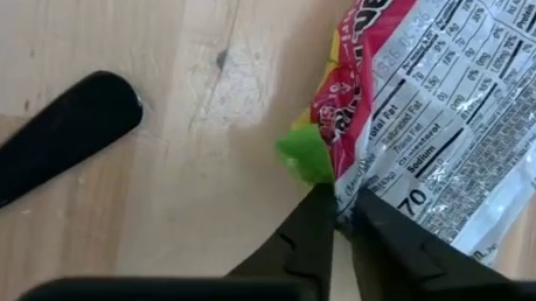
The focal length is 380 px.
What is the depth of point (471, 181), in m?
0.107
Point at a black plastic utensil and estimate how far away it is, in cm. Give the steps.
Location: (33, 162)
Edges: (12, 135), (44, 183)
Span in the image = sqrt((44 - 12)^2 + (183 - 135)^2) = 58 px
True span ≈ 1.2 cm
Distance from the camera = focal length * true span / span in the image = 380 * 1.2 / 58 = 7.9 cm
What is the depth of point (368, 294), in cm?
8.3
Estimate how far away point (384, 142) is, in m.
0.101
